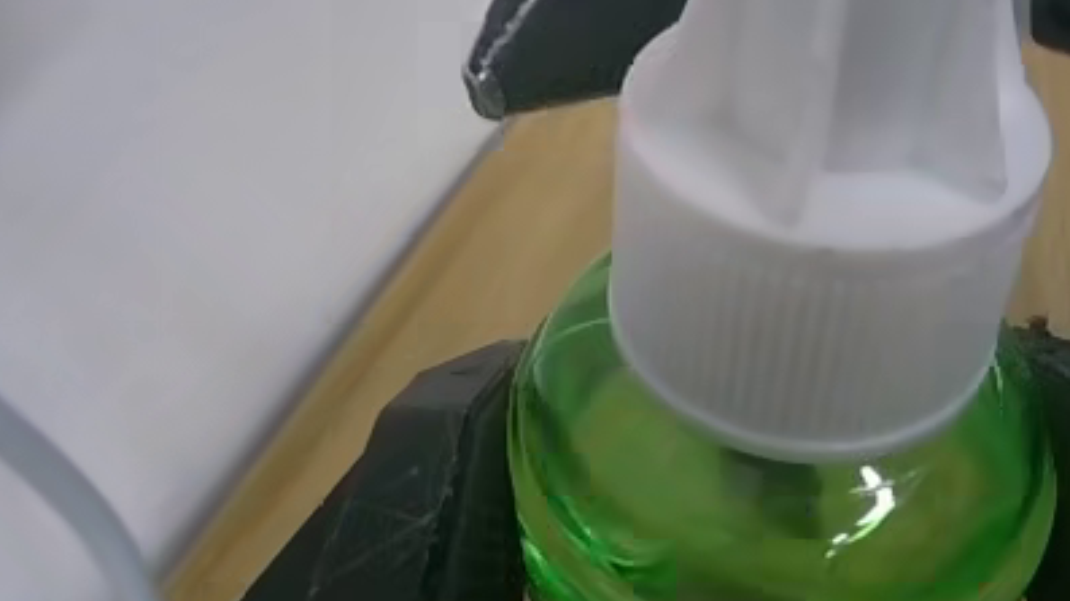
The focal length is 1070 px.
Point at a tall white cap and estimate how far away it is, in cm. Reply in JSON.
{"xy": [834, 144], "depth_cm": 5.8}
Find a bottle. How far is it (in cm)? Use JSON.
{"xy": [780, 467], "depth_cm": 6.8}
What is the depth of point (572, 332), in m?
0.08
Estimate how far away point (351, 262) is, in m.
0.34
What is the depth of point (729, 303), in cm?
6.1
